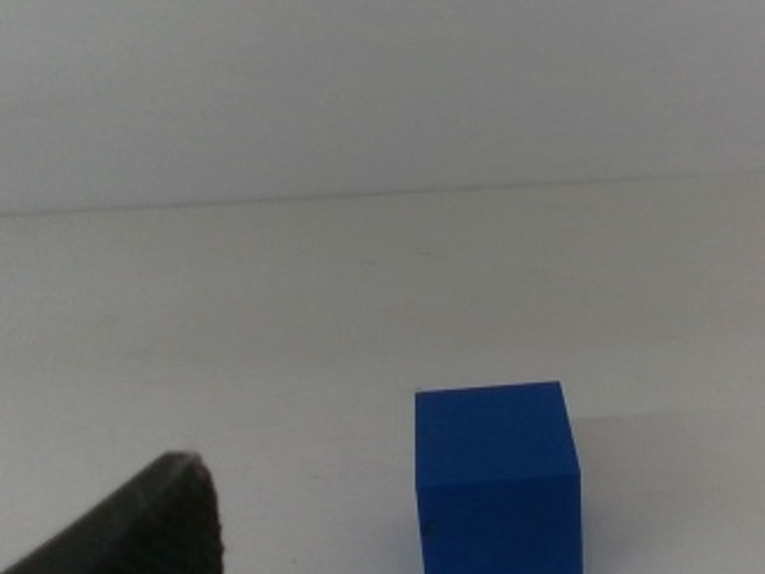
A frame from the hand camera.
Operator: What distance is the blue cube located at [497, 491] from the robot's fingertips, in centimeters? No need to be exact. Tell me briefly.
Robot: That's about 20cm.
